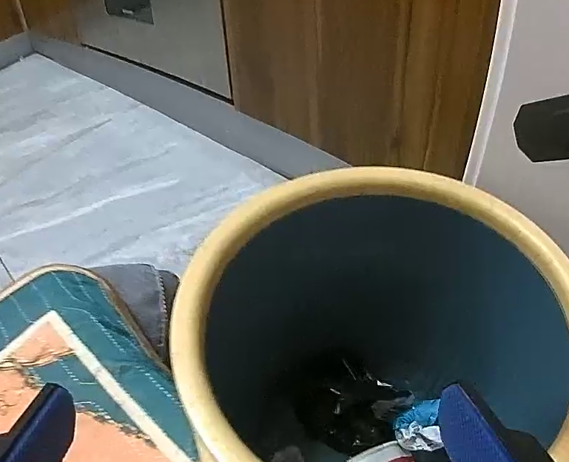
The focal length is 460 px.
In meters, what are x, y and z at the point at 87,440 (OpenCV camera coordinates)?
(-0.107, 0.115, 0.214)

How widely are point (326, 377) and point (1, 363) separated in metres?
0.277

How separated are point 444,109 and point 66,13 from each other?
0.984 meters

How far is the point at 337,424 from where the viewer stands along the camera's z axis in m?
0.392

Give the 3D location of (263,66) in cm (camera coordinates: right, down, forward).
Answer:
(-2.6, -23.2, 61.1)

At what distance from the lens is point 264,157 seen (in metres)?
0.747

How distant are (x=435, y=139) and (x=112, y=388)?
408mm

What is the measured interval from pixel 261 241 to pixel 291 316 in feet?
0.315

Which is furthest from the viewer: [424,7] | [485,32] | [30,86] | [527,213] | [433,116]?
[30,86]

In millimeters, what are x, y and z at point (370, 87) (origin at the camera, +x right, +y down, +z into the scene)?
(101, -167, 507)

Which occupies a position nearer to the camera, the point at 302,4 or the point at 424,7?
the point at 424,7

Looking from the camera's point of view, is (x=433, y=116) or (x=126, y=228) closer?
(x=433, y=116)

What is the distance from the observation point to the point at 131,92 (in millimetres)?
970

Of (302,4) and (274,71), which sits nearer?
(302,4)

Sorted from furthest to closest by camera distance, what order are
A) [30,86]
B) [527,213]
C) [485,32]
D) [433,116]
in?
1. [30,86]
2. [433,116]
3. [485,32]
4. [527,213]

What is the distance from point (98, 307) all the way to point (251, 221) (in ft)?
0.409

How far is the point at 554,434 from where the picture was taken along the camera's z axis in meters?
0.199

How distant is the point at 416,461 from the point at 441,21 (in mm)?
424

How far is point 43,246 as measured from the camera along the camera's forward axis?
65.0 cm

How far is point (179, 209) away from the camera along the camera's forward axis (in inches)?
27.53

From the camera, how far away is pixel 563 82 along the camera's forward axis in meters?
0.249

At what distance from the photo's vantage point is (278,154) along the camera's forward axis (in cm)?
71.7

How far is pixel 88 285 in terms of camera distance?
322 mm
